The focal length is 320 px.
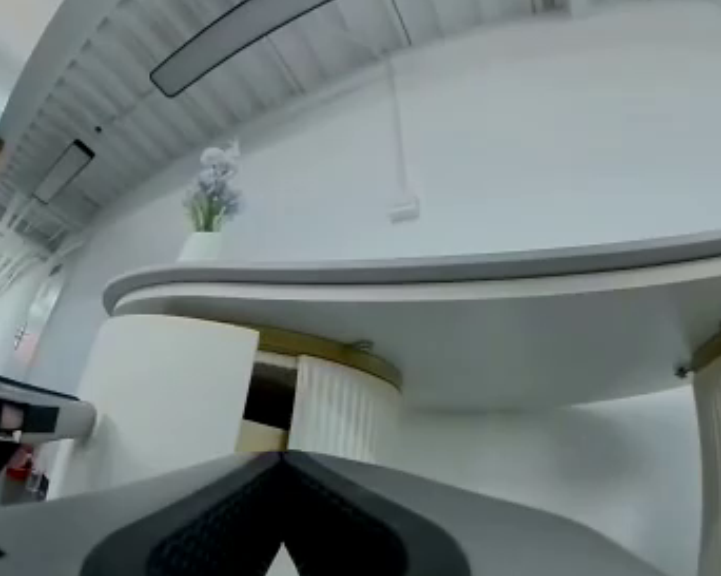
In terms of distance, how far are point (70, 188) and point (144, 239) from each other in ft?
6.080

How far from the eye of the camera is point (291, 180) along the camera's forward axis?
1.337 meters

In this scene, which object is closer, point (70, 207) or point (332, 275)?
point (332, 275)

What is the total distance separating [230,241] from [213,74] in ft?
4.125

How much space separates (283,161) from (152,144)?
1502mm

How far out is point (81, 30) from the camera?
1069mm

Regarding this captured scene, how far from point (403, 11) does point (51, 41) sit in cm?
204.2

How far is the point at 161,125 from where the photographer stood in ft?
6.339

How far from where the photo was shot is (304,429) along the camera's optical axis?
0.293 meters

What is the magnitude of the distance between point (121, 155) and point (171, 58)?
1.373 meters

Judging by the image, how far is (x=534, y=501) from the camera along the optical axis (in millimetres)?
545

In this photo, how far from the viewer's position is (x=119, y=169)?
2.252m

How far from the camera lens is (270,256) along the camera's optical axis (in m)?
1.136

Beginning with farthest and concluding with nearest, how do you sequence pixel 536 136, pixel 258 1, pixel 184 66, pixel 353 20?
pixel 353 20
pixel 184 66
pixel 258 1
pixel 536 136

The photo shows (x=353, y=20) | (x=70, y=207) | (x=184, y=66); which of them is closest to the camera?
(x=184, y=66)

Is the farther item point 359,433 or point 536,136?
point 536,136

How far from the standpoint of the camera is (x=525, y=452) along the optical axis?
23.34 inches

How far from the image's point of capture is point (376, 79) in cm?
151.9

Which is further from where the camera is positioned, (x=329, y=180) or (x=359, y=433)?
(x=329, y=180)

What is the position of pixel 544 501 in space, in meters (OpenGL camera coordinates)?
(0.380, -0.405, -0.539)

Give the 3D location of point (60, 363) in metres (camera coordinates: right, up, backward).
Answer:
(-1.884, -0.490, -1.442)

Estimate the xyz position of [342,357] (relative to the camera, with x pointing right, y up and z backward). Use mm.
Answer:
(-18, -75, -343)

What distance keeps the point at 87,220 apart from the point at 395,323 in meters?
3.852
